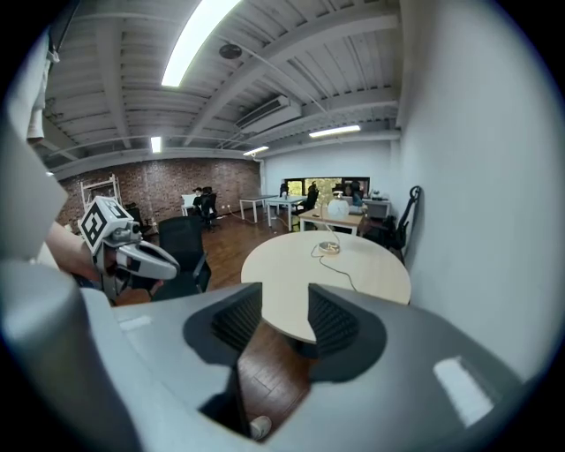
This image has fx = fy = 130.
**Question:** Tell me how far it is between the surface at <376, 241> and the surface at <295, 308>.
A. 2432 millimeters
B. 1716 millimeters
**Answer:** B

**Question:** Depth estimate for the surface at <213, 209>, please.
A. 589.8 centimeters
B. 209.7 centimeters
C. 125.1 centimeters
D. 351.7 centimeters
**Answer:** D

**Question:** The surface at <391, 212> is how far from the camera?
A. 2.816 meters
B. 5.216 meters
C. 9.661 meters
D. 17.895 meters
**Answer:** A

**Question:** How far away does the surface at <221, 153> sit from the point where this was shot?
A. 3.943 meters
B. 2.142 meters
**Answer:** A

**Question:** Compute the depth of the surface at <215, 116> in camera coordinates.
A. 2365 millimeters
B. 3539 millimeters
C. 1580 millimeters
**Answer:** A

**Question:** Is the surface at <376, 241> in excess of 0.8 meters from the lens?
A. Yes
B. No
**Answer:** A

